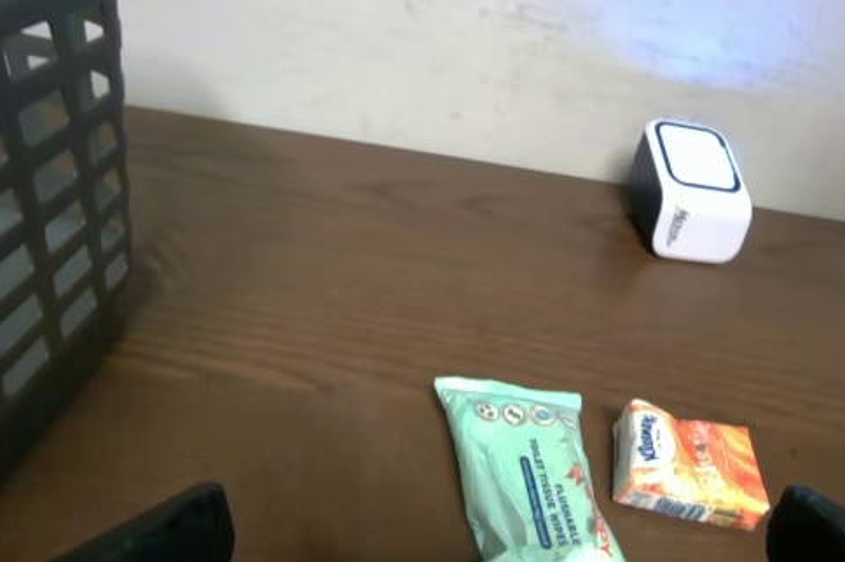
Query: If the left and right halves of the photo were swapped, would the orange packet @ (686, 463) end up in the right half?
Result: No.
Query: If a lamp at the camera lit two equally pale objects, which would get more light, the wipes packet @ (535, 507) or the scanner?
Result: The wipes packet.
Query: If a detector's box for the scanner landed squarely on the wipes packet @ (535, 507), is the box displaced to the left or right of where it belongs?
Result: Left.
Query: To push the scanner off the farther of the photo's left and right edges, which side of it do I poke, left or right?
Result: Right.
Query: Which appears later when sweeping across the photo from left to right, the wipes packet @ (535, 507) or the orange packet @ (686, 463)?
Result: The orange packet.
Query: After applying np.flipud to the image, which would appear lower, the scanner or the wipes packet @ (535, 507)?
Result: The scanner.
